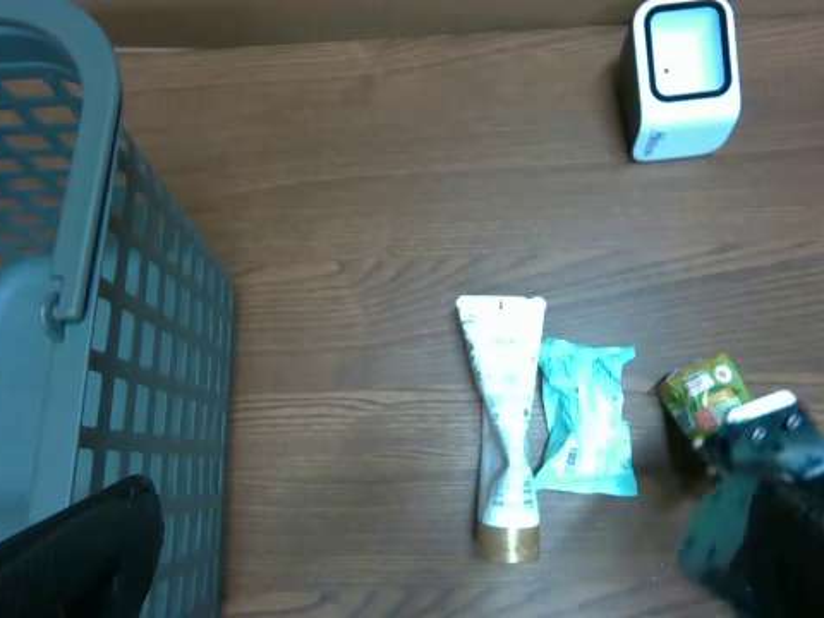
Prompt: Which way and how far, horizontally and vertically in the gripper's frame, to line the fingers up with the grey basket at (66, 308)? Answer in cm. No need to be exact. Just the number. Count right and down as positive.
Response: (-15, 3)

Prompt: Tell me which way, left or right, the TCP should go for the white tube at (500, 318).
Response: right

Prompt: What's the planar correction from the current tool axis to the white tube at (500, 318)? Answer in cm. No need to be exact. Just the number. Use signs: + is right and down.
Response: (5, 14)

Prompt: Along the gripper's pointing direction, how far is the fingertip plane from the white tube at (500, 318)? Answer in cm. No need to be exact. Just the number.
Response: 35

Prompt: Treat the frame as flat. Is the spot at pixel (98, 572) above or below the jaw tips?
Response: below

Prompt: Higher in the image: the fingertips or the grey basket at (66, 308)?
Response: the grey basket at (66, 308)

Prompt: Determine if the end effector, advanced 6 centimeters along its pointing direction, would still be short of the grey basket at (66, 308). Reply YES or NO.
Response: YES

